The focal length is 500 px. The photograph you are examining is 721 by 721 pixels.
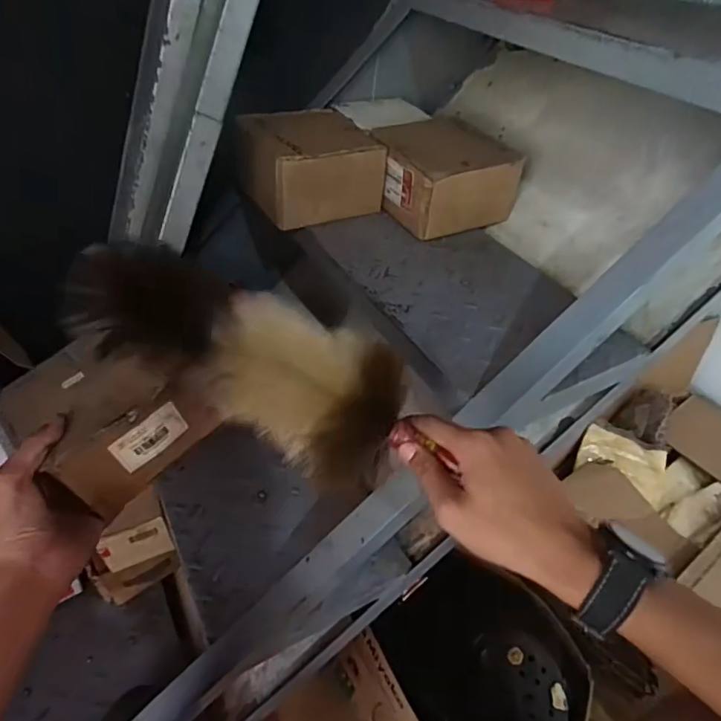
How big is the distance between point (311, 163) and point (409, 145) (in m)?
0.15

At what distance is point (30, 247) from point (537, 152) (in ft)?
3.11

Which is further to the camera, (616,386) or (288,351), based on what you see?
(616,386)

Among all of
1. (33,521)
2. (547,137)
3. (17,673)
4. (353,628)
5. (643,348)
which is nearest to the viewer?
(17,673)

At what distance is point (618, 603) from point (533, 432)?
1.243 ft

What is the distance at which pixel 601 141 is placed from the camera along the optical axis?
759 mm

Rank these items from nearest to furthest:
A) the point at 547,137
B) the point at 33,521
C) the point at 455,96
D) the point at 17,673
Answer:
the point at 17,673
the point at 33,521
the point at 547,137
the point at 455,96

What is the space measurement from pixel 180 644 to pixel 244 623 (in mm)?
346

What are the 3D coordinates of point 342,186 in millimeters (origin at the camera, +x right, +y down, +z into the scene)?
(-26, -253, 732)

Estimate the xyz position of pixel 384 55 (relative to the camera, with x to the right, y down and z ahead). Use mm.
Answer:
(41, -519, 858)

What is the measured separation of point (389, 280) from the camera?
655 mm

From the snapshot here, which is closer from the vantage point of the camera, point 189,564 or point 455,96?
point 189,564

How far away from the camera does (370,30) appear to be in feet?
2.72

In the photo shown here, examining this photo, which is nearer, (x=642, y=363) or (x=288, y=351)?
(x=288, y=351)

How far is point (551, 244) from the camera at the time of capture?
74.7cm

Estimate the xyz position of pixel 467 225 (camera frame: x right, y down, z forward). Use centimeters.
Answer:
(16.4, -20.7, 77.4)

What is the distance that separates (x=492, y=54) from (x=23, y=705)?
4.325 ft

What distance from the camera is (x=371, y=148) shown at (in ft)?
2.37

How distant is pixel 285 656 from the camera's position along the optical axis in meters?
0.72

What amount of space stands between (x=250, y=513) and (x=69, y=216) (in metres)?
0.78

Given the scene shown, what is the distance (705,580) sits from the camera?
775 millimetres

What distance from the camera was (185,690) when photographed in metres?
0.55

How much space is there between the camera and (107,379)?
0.47 metres
